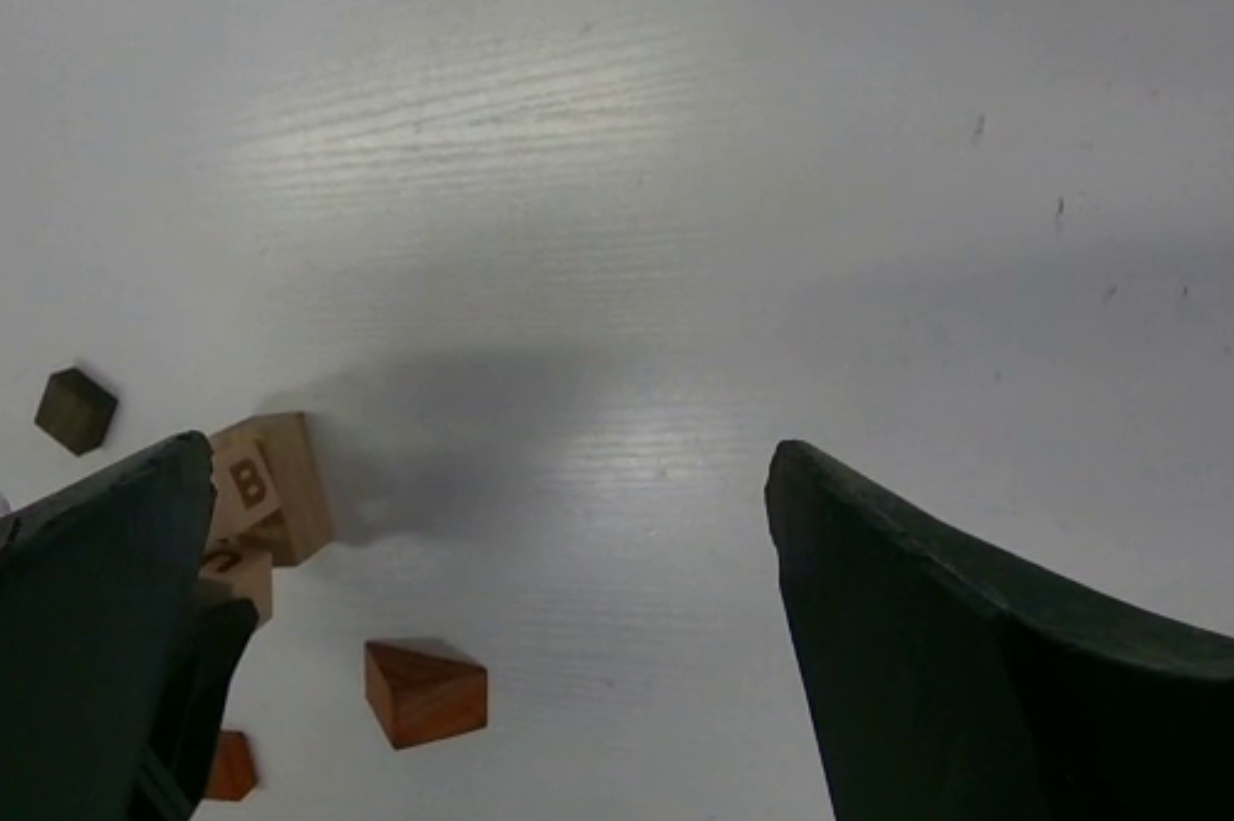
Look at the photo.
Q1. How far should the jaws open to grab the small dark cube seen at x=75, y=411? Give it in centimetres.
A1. 3.4 cm

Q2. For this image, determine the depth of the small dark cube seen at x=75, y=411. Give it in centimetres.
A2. 44.8 cm

